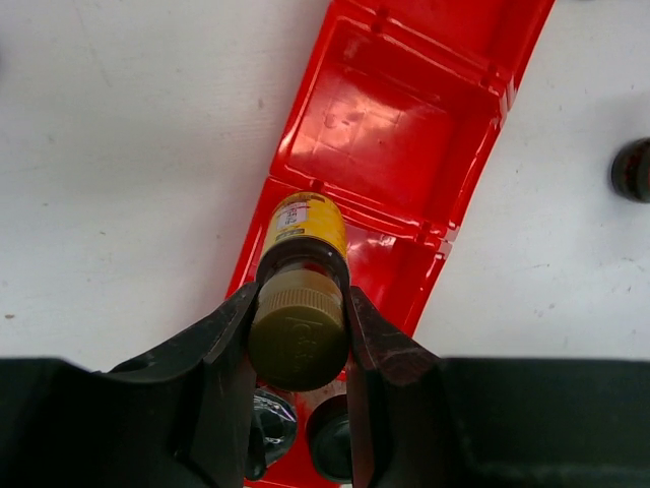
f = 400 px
Distance from the surface at [511, 243] to the olive cap at [298, 331] in millimetres? Tell me briefly.
Answer: ~363 millimeters
What's the length of the vector from the surface at [352, 385] to the surface at [356, 406] in millimetres? Tell me briefly.
Answer: Around 12 millimeters, point to point.
Order the surface at [138, 329] and the olive cap at [298, 331] by distance to the camera: which is closest? Answer in a sentence.
Answer: The closer one is the olive cap at [298, 331].
Tell me how far into the scene the surface at [511, 243] sits, measured from the camera. Measure in millimetres. Tell me briefly.
Answer: 407 millimeters.
Please compare the surface at [471, 70] and the surface at [356, 406] and say which is nearer to the camera. Tell me briefly.
Answer: The surface at [356, 406].
How far away from the viewer does the surface at [546, 219] sit in millimetres? Answer in a sentence.
Answer: The camera is 409 millimeters from the surface at [546, 219].
From this vantage point, how far off is the surface at [457, 172] in millimetres? Tell me briefly.
Answer: Around 346 millimeters.
Please give distance of the surface at [457, 172] from the surface at [471, 70]. Measure in millimetres. Tell me briefly.
Answer: Approximately 90 millimeters.
